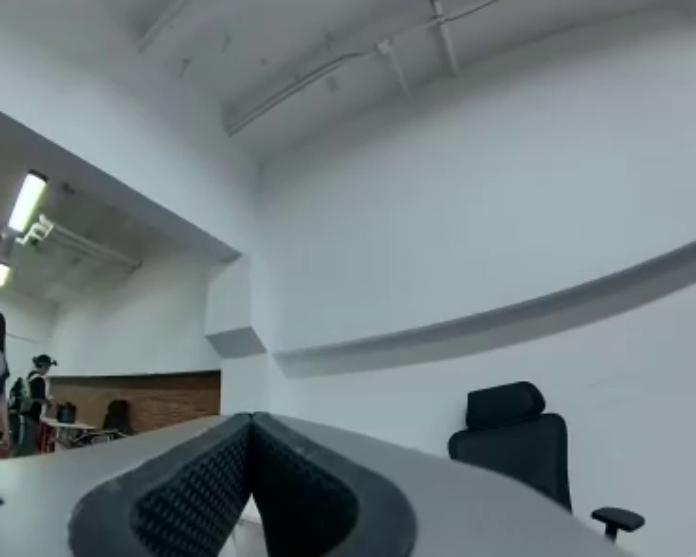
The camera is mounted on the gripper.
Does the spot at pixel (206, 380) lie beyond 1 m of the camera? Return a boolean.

True

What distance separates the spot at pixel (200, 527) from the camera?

About 0.07 m

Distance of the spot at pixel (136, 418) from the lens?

About 2.15 m

